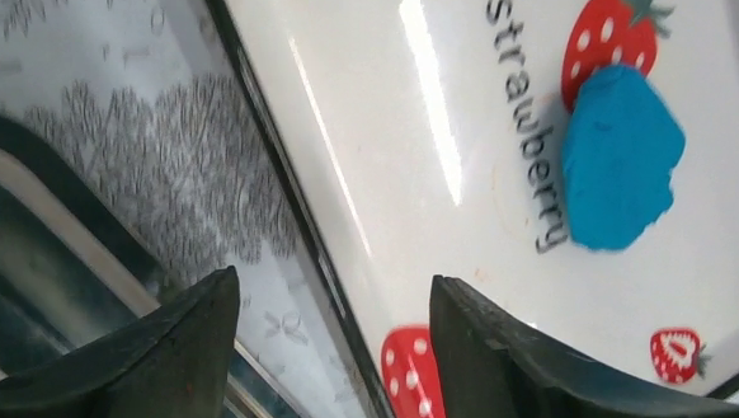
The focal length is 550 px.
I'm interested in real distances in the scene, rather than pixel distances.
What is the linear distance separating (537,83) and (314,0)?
0.097 meters

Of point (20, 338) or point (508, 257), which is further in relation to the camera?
point (508, 257)

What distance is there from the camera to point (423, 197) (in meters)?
0.216

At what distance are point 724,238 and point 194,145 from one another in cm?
26.7

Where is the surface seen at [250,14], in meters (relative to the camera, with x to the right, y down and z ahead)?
(-0.039, -0.064, 0.179)

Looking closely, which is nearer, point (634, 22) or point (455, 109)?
point (455, 109)

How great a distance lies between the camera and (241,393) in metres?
0.205

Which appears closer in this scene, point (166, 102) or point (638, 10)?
point (166, 102)

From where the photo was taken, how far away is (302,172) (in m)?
0.195

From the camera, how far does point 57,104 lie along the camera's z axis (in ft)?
0.534

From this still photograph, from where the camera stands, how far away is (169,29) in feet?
0.560

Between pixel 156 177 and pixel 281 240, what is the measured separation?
49 millimetres

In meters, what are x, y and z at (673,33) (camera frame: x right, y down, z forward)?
(0.133, -0.077, 0.246)

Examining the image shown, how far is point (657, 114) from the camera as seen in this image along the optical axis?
0.800 feet

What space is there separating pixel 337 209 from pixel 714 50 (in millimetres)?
193

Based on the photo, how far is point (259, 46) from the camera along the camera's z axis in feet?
0.598

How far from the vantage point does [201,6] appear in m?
0.173

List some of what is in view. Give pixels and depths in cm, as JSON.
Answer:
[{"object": "dough", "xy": [620, 158], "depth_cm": 23.8}, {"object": "tray", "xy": [690, 12], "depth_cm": 24.8}]
